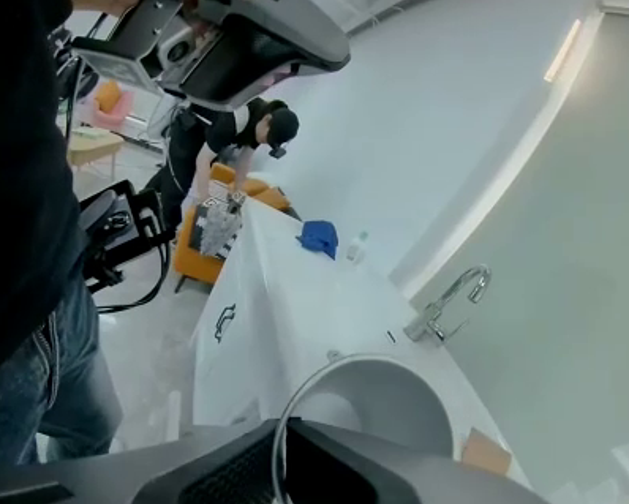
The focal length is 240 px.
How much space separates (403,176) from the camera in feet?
3.215

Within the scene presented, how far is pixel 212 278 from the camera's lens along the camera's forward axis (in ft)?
4.231

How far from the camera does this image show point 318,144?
1.932 metres

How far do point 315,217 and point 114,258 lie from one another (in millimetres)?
1308

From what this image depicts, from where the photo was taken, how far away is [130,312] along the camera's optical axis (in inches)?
38.59

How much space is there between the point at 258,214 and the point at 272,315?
46.8cm

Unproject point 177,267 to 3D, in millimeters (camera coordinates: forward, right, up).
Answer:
(1208, -767, -66)

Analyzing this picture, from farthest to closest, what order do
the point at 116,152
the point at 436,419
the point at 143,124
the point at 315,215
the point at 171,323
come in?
the point at 143,124 → the point at 116,152 → the point at 315,215 → the point at 171,323 → the point at 436,419

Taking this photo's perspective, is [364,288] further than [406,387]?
Yes

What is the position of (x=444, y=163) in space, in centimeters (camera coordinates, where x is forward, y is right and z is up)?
(82.6, 47.1, 33.2)

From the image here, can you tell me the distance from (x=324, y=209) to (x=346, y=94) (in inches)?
46.30

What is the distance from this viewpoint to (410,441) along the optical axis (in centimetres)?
10.2

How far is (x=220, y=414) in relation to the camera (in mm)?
436

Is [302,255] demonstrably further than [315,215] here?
No

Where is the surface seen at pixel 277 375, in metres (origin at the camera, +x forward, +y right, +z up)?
(0.246, -0.041, -0.141)

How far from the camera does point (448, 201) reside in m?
0.759

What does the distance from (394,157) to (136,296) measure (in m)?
1.496

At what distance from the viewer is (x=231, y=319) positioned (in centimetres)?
59.2

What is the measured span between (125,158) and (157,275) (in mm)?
2471

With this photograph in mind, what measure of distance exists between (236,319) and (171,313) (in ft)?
2.730

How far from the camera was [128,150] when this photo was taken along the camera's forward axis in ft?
9.537

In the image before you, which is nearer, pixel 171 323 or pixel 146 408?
pixel 146 408

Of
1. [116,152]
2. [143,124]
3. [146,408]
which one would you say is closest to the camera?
[146,408]
